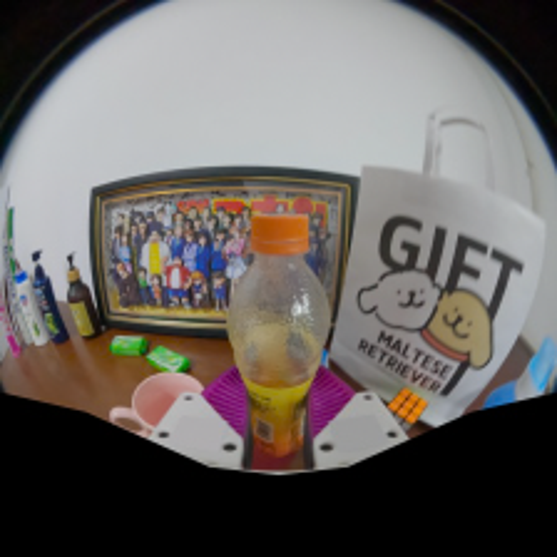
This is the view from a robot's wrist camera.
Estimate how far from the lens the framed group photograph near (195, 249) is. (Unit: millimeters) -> approximately 409 mm
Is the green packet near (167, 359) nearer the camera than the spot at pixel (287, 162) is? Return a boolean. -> true
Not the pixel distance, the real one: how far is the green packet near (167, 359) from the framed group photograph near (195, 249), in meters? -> approximately 0.220 m
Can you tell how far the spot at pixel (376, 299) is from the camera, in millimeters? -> approximately 302 mm
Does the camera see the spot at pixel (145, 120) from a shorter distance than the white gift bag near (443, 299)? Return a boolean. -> false
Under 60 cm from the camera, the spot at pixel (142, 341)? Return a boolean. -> true
